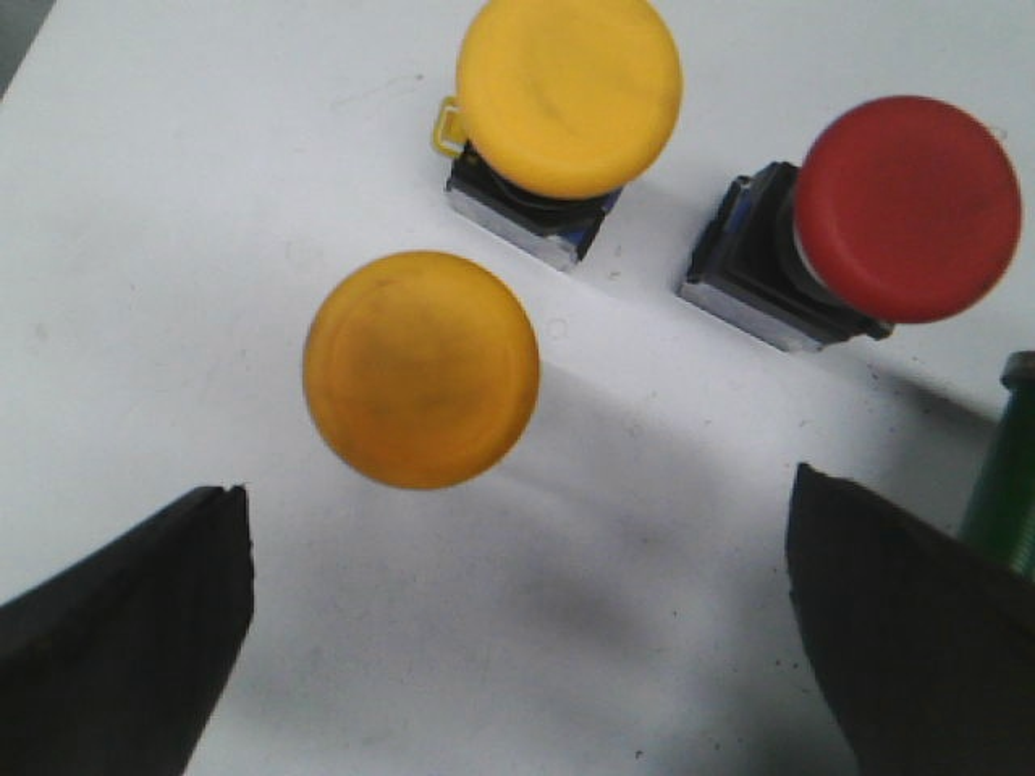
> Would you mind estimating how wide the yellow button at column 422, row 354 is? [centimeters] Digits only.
3.8
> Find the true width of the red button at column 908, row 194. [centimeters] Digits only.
3.8
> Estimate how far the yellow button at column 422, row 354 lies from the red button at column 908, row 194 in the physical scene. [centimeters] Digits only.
8.5
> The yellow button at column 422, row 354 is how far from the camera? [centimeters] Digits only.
12.8
